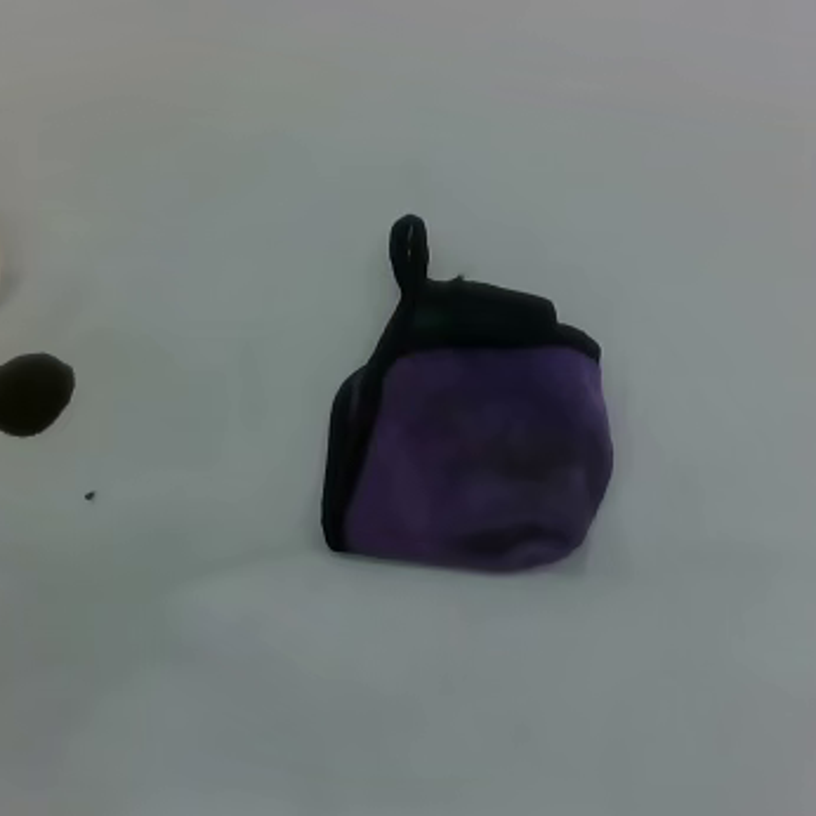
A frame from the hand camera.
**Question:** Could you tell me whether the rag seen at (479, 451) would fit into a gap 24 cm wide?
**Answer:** Yes

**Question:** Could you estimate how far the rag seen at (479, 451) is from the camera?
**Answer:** As far as I can tell, the rag seen at (479, 451) is 56.0 cm from the camera.

